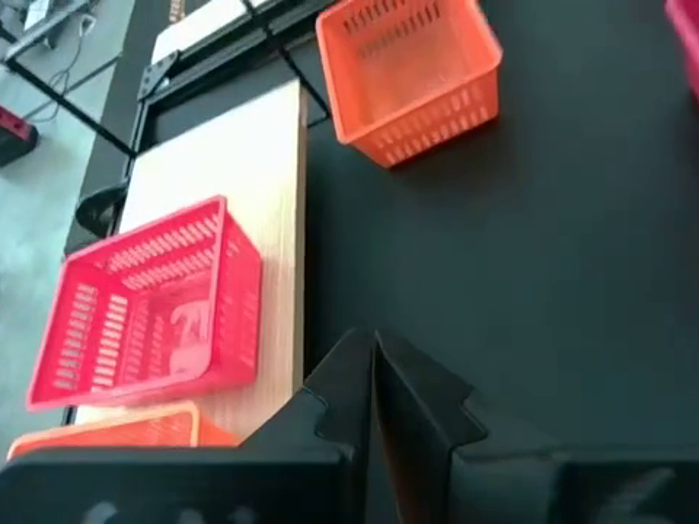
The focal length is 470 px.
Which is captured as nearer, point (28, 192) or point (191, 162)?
point (191, 162)

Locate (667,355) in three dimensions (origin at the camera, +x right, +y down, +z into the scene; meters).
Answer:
(0.154, 0.046, 0.233)

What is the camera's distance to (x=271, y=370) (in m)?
0.285

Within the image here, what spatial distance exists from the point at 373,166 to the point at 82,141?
2.836 meters

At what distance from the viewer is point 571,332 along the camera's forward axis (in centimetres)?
25.7

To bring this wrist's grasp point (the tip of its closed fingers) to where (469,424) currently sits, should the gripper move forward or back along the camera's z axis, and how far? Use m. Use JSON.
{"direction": "back", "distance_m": 0.046}

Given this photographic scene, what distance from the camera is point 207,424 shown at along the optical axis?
23.1 cm

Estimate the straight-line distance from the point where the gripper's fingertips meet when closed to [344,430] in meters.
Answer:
0.049

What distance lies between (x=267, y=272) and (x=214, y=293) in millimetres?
69

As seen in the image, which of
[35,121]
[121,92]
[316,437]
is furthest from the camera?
[35,121]

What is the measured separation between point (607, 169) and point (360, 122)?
0.171 meters

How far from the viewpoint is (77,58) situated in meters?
3.183

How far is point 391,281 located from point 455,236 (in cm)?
5.1

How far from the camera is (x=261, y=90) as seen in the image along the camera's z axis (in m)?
0.483

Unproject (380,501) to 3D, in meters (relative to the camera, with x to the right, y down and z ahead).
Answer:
(0.017, 0.136, 0.266)

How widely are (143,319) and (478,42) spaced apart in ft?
1.028

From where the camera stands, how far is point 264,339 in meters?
0.297

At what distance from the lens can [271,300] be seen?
30.8cm

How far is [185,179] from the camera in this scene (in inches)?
16.29

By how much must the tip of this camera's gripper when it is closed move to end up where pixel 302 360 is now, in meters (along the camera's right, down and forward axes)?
(-0.035, 0.041, 0.182)

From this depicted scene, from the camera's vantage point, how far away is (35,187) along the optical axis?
8.866ft

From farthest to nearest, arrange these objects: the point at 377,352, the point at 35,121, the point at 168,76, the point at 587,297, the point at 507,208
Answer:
the point at 35,121
the point at 168,76
the point at 507,208
the point at 587,297
the point at 377,352

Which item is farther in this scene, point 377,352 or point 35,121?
point 35,121

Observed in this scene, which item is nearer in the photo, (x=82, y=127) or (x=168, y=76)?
(x=168, y=76)

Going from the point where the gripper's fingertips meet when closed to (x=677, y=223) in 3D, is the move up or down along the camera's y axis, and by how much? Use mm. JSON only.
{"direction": "up", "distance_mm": 40}

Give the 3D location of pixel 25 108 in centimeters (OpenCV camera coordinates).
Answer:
(-215.9, -102.3, 302.6)

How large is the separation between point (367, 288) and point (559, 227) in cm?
12.6
